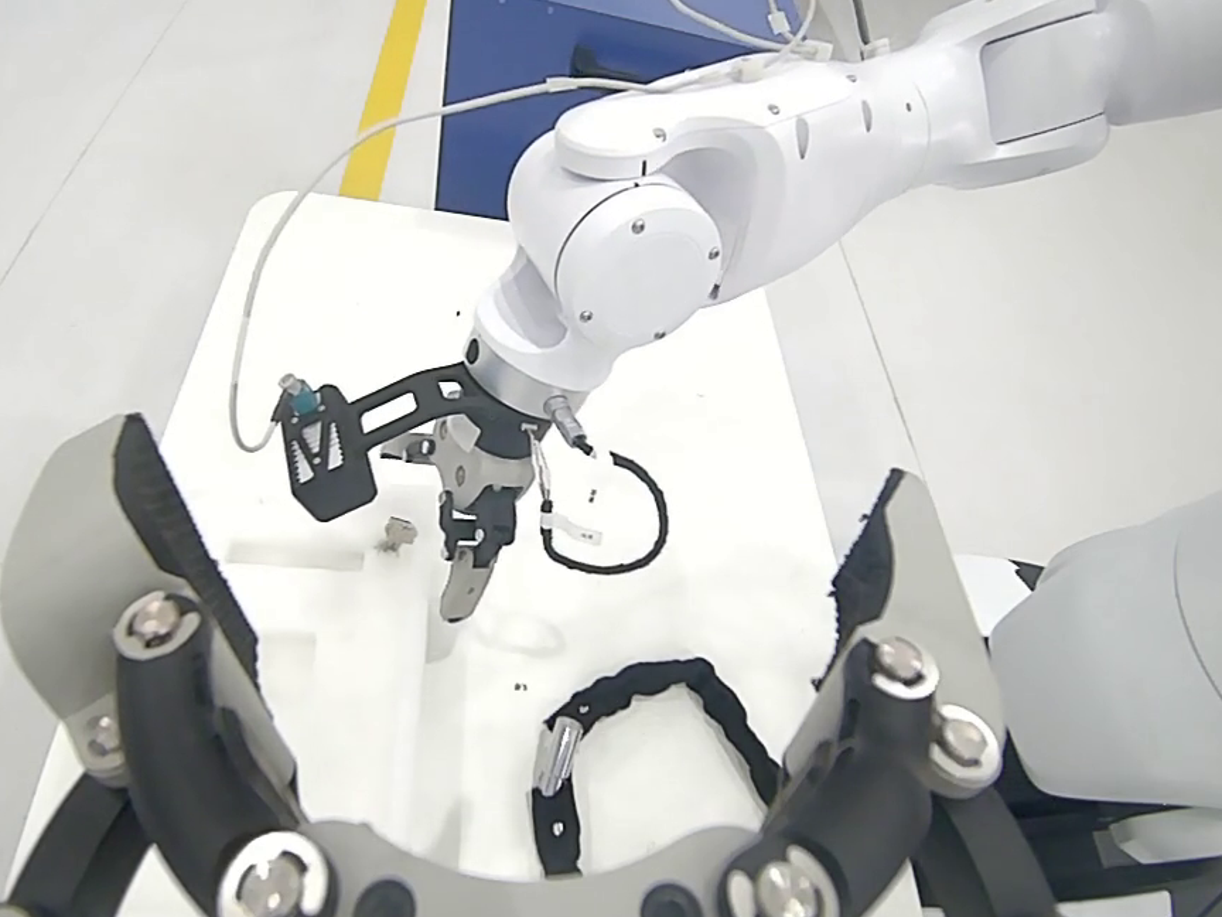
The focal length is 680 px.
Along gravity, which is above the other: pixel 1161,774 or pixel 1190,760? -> Pixel 1190,760.
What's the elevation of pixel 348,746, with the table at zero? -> 34 mm.
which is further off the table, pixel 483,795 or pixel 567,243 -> Pixel 567,243.
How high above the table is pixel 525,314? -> 272 mm.
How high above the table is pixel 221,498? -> 33 mm.
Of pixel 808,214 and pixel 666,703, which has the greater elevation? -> Pixel 808,214.
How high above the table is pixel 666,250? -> 333 mm.
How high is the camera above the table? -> 509 mm.
